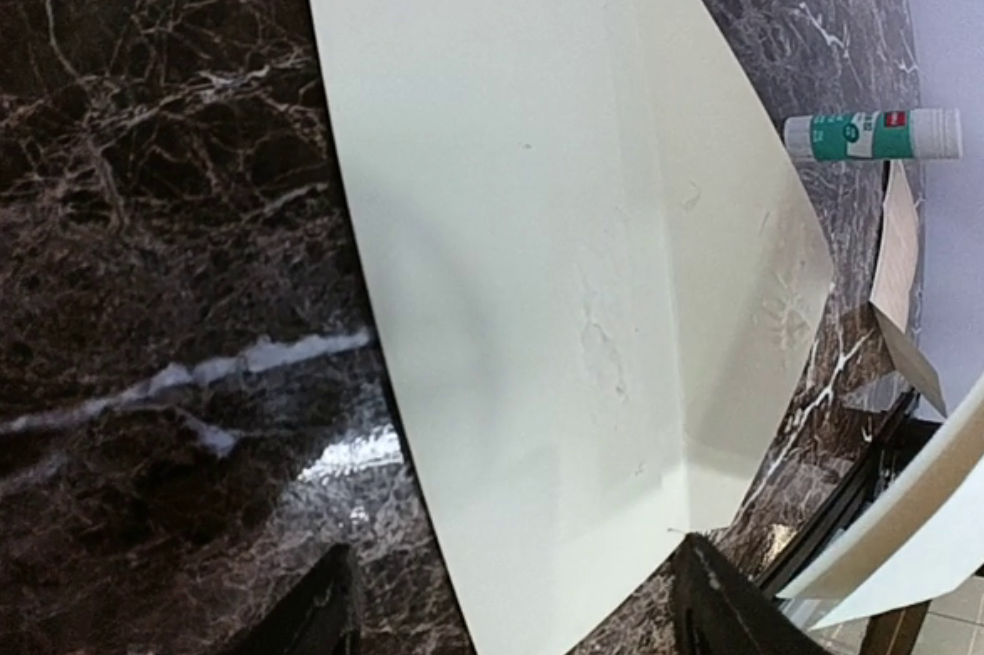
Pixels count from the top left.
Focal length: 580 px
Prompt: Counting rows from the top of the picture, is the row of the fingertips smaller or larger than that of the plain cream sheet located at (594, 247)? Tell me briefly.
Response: The row number is larger for the fingertips.

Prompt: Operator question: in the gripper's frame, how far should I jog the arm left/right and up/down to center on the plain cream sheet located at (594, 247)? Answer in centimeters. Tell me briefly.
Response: You'd move 2.2 centimeters right and 2.5 centimeters up.

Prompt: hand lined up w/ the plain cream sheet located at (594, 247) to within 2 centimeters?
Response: No.

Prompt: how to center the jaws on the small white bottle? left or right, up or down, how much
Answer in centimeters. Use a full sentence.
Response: The end effector points straight at the small white bottle after shifting 17.4 centimeters right and 5.6 centimeters up.

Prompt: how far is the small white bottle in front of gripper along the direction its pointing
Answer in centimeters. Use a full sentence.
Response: The forward offset of the small white bottle from the gripper's fingertips along the approach axis is 15.2 centimeters.

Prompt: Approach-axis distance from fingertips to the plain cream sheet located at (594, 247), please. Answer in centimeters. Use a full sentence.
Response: Measured along the approach axis, the fingertips are short of the plain cream sheet located at (594, 247) by 8.9 centimeters.

